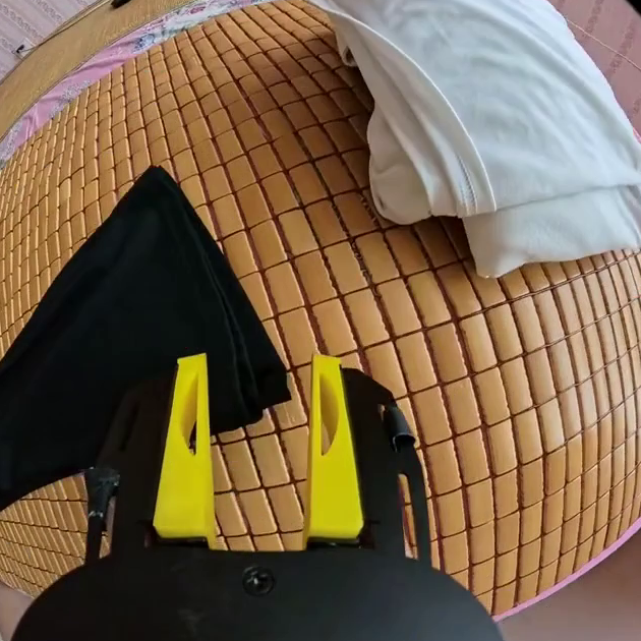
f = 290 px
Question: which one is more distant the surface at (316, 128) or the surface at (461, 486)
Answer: the surface at (316, 128)

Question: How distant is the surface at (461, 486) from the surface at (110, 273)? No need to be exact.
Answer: 0.32 metres

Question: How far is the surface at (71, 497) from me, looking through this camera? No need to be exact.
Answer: 0.17 metres

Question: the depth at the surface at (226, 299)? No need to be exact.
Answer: 0.19 metres

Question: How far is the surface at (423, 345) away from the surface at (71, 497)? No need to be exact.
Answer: 0.34 metres

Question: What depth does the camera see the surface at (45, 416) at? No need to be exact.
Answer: 0.19 metres

